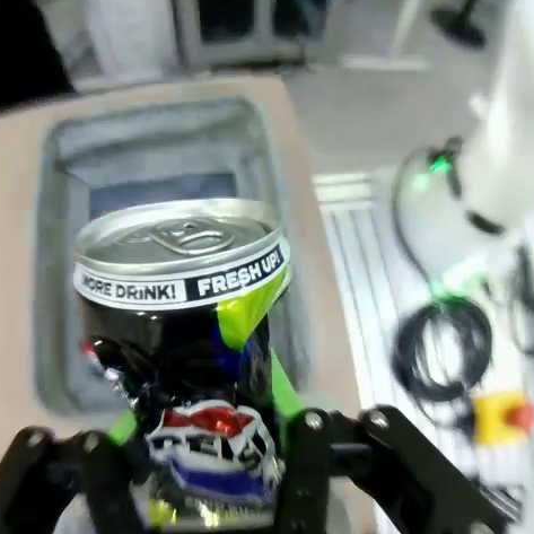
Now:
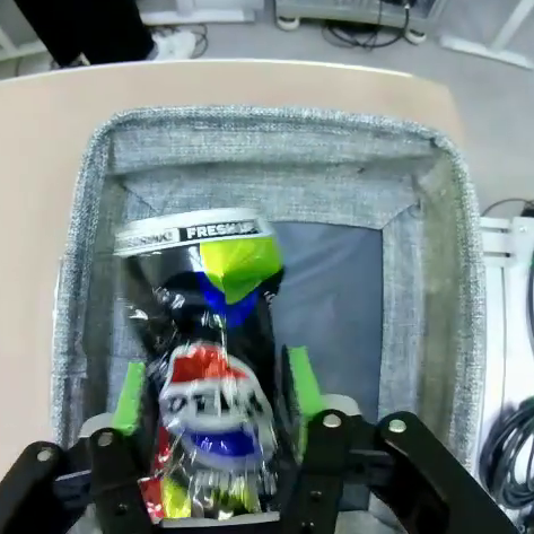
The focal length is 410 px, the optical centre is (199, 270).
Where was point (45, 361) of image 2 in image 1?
[23, 294]
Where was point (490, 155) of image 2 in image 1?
[395, 153]
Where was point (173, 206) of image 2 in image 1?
[100, 180]
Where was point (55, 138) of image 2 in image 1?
[20, 154]
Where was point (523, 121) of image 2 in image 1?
[424, 117]
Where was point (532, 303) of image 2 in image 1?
[402, 227]
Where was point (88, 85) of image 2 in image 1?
[39, 119]
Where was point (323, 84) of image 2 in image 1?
[192, 94]
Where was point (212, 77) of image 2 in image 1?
[119, 102]
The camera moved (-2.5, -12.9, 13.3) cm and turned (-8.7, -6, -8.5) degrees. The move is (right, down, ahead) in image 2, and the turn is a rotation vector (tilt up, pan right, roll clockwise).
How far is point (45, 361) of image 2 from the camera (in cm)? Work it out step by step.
Same point in image 1: (23, 294)
Lens distortion: too large to triangulate
Depth ≈ 28.4 cm
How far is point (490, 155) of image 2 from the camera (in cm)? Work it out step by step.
Same point in image 1: (395, 153)
Lens distortion: too large to triangulate
Depth ≈ 108.8 cm
